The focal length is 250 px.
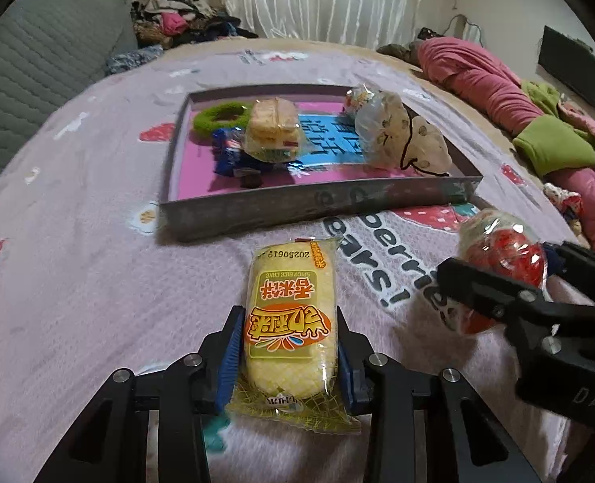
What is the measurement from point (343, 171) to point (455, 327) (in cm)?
16.1

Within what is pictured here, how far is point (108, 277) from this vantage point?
12.8cm

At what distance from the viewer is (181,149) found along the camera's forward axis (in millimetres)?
213

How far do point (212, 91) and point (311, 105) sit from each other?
13.9 centimetres

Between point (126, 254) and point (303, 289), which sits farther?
point (126, 254)

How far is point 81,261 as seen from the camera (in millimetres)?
129

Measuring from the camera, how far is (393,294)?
143mm

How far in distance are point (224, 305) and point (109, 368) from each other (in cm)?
7.9

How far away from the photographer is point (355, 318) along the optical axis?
0.425 feet

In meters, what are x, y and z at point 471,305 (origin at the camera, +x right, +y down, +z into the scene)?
(0.073, 0.026, 0.082)

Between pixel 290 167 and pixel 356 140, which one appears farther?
pixel 356 140

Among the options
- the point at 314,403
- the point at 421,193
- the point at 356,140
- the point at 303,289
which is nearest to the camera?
the point at 314,403

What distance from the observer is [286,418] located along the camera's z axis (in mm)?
84

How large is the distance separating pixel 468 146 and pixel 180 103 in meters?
0.459

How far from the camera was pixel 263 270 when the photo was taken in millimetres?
117

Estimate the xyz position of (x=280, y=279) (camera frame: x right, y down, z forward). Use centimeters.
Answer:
(-0.8, 1.7, 11.1)

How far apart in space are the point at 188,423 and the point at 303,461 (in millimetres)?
68

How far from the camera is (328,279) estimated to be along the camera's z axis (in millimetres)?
113

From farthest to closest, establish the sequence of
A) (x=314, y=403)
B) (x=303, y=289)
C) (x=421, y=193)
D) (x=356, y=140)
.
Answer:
(x=356, y=140)
(x=421, y=193)
(x=303, y=289)
(x=314, y=403)

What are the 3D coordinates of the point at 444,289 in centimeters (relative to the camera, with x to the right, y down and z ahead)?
(7.0, 2.2, 10.1)

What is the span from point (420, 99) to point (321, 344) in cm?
56.3

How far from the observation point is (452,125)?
14.19 inches

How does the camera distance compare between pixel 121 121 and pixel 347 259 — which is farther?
pixel 121 121
